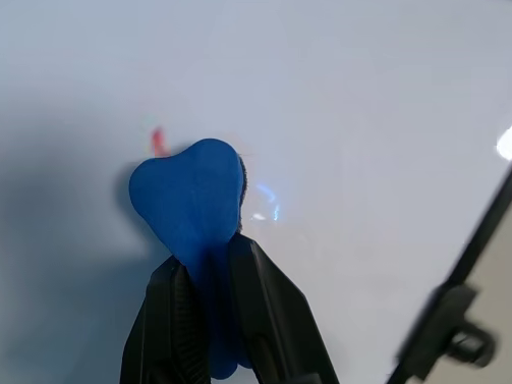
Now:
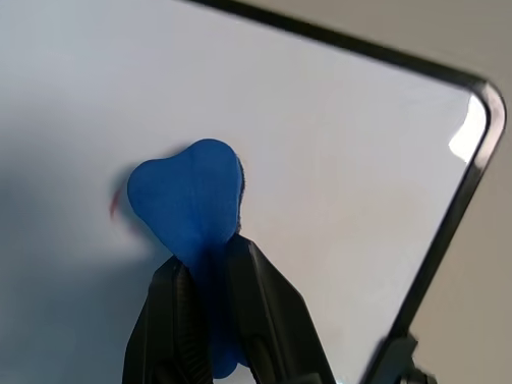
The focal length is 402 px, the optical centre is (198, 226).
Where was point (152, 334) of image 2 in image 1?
on the gripper
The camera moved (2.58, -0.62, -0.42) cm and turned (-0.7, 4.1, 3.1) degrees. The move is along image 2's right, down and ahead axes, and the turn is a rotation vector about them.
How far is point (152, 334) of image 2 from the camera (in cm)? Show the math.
In image 1: it moves with the camera, so can't triangulate
Depth ≈ 9.7 cm
